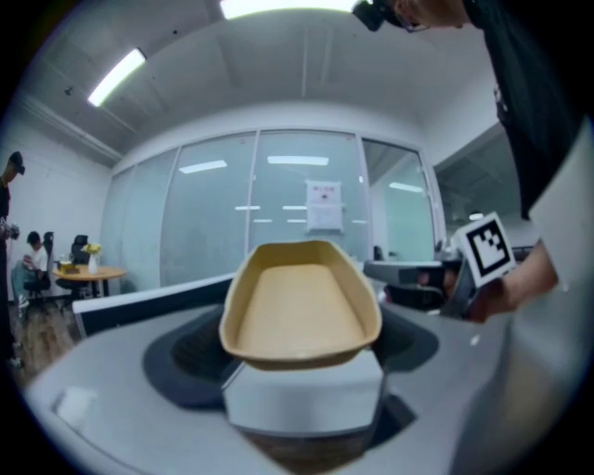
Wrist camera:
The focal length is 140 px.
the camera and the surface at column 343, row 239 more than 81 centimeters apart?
yes

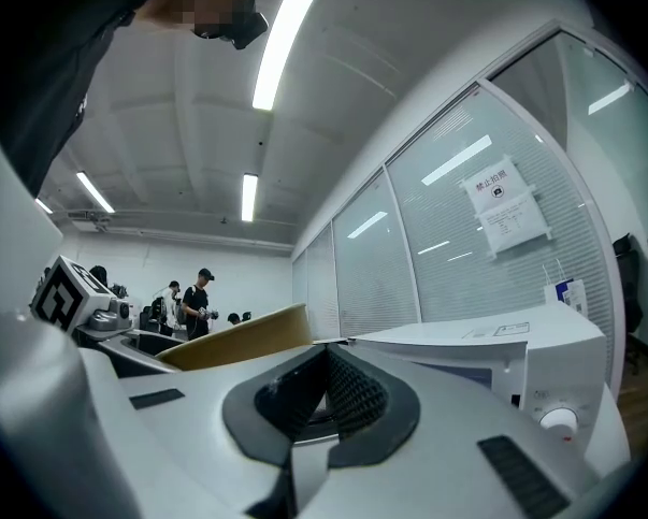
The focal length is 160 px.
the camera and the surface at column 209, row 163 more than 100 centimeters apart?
yes

